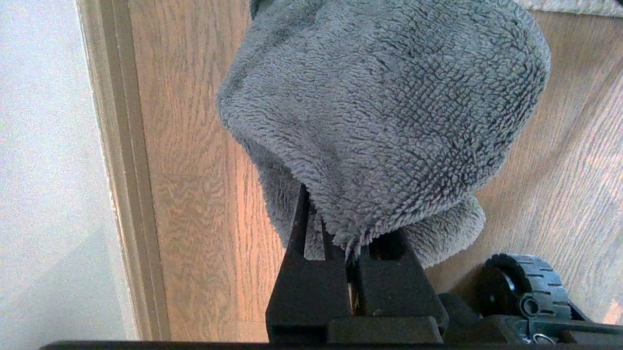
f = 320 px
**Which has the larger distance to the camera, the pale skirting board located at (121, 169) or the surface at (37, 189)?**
the pale skirting board located at (121, 169)

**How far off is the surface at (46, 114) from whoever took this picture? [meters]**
0.343 m

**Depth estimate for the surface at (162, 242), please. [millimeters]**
566 mm

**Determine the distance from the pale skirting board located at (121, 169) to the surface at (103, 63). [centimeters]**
14.6 cm

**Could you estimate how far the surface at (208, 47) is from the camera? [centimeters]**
42.5 cm

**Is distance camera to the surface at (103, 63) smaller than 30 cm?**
no

